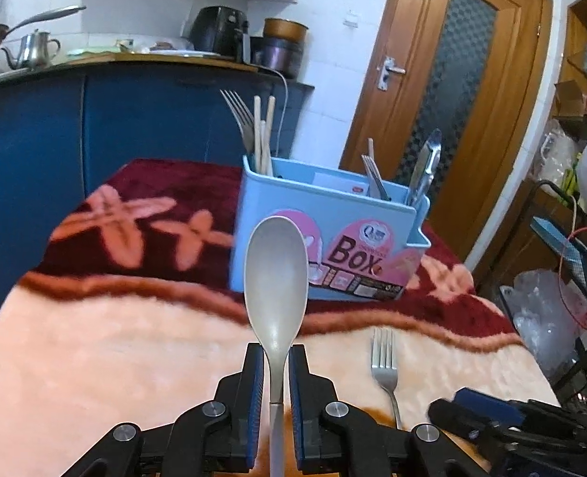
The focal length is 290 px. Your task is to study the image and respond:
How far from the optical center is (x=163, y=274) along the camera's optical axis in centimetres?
24.5

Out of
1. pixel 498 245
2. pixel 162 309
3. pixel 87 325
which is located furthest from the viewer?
pixel 498 245

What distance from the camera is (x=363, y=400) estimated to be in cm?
18.3

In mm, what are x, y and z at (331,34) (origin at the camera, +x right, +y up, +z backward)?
(217, 1118, -1292)

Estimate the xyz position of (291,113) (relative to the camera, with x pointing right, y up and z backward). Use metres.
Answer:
(-0.003, 0.658, -1.430)

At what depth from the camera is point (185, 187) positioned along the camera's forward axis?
15.84 inches

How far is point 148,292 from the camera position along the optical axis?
0.716ft

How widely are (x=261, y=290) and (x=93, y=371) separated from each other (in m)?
0.137

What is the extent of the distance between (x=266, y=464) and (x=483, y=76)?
1637mm

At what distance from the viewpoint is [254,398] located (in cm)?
7.8

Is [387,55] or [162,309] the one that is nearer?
[162,309]

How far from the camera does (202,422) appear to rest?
0.205 ft

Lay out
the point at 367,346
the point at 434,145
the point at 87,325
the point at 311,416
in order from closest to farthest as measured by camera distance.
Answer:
the point at 311,416 → the point at 87,325 → the point at 367,346 → the point at 434,145

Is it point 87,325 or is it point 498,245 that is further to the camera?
point 498,245

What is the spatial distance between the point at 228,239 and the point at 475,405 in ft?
0.930

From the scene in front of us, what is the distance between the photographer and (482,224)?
1.349m

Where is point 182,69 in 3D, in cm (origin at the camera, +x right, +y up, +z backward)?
(-29.5, 48.0, -67.2)

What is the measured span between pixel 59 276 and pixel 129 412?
0.153m

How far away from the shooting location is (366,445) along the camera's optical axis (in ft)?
0.188

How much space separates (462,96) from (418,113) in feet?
0.854

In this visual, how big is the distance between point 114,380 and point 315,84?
1.633 meters

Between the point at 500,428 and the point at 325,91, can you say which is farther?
the point at 325,91

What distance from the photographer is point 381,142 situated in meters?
1.374
